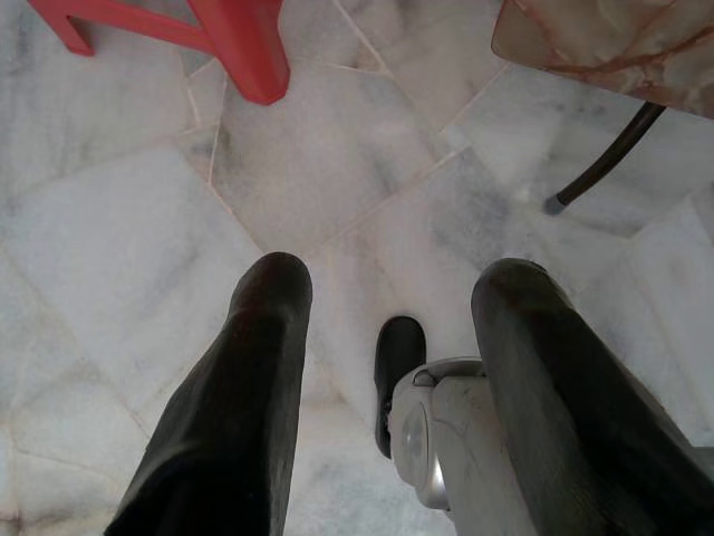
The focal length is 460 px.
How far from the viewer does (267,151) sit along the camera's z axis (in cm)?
67.5

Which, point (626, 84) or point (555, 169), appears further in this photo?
point (555, 169)

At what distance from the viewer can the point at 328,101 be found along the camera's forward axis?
2.229 ft

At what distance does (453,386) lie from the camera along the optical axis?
26.3 cm

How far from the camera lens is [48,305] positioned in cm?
66.8

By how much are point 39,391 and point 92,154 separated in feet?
1.167

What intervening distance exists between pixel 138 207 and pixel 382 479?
531mm

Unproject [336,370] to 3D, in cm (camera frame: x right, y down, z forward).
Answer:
(-3.3, 14.5, 65.7)

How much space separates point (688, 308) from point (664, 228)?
123mm

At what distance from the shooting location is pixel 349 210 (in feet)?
2.196

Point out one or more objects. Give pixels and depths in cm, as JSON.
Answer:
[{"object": "floor", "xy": [334, 179], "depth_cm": 67.2}]

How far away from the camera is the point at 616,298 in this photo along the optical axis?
66.7 centimetres

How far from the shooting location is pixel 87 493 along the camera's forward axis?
65.7 cm

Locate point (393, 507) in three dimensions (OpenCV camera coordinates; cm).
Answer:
(4.9, 33.8, 64.6)

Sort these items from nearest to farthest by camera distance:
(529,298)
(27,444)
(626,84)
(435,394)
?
(529,298), (435,394), (626,84), (27,444)

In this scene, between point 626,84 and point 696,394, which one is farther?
point 696,394

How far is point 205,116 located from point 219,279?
244 mm

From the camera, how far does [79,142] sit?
0.679 meters
